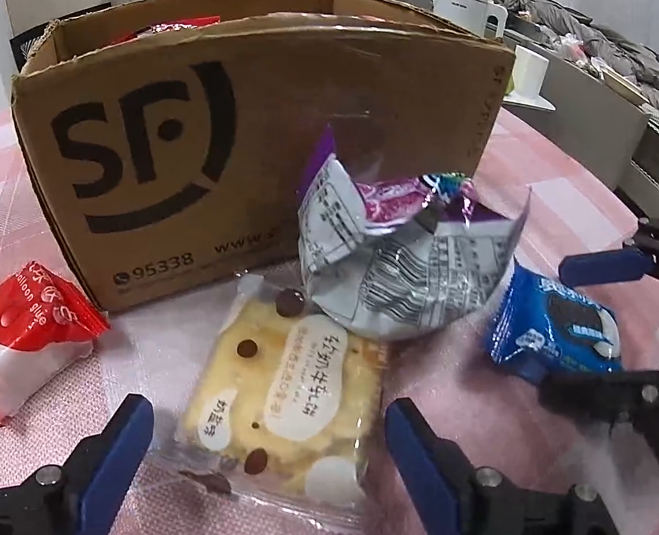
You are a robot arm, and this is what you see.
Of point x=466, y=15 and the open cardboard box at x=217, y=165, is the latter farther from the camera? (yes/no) no
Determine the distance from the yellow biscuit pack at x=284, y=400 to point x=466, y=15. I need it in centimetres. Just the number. 124.5
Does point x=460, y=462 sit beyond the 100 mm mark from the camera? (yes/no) no
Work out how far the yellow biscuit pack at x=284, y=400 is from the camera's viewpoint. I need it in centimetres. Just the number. 10.3
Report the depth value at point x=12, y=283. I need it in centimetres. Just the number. 10.8
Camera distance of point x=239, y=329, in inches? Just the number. 4.7
